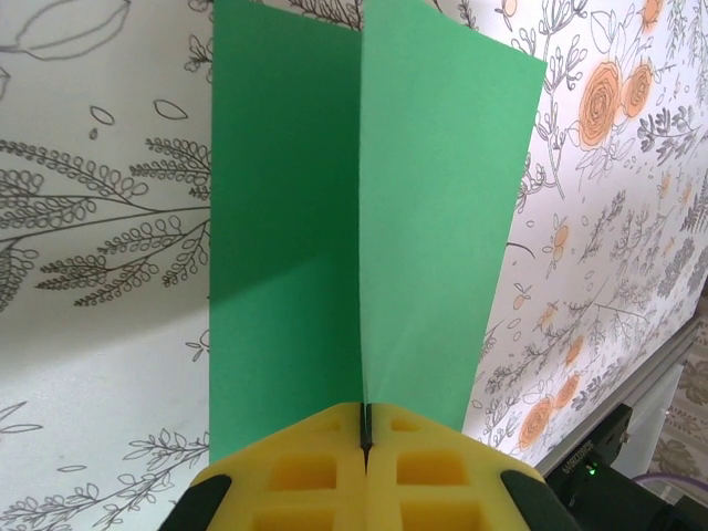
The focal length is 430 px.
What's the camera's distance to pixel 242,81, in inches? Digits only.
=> 3.9
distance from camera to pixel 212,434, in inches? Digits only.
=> 5.0
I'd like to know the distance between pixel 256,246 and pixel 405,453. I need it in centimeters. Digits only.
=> 6.7
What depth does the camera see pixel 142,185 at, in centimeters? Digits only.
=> 9.3
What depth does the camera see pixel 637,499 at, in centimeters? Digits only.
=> 33.1
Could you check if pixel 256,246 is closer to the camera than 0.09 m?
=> No
